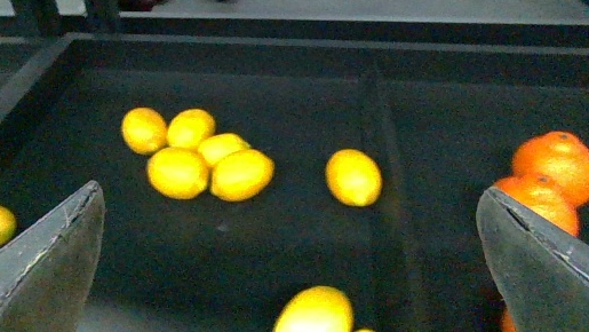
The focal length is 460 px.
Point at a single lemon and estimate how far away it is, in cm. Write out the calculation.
Pixel: (355, 178)
Edge pixels: (353, 149), (353, 206)
Apparent span = 206 - 149 = 57 px
True span ≈ 7.7 cm
Depth = focal length · true span / apparent span = 460 · 7.7 / 57 = 62.1 cm
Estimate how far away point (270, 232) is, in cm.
58.9
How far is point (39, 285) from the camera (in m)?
0.07
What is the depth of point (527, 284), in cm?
8.4
